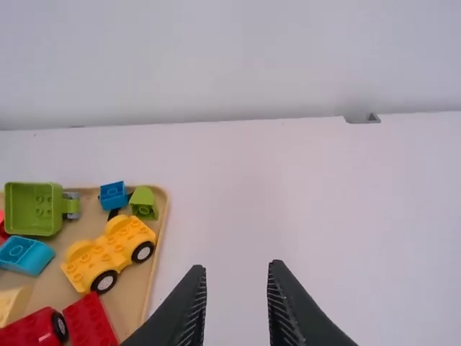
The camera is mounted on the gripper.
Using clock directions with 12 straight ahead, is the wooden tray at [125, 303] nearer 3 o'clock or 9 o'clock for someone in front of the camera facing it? 3 o'clock
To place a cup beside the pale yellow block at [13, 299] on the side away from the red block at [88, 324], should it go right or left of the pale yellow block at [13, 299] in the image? left
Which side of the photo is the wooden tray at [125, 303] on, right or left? left
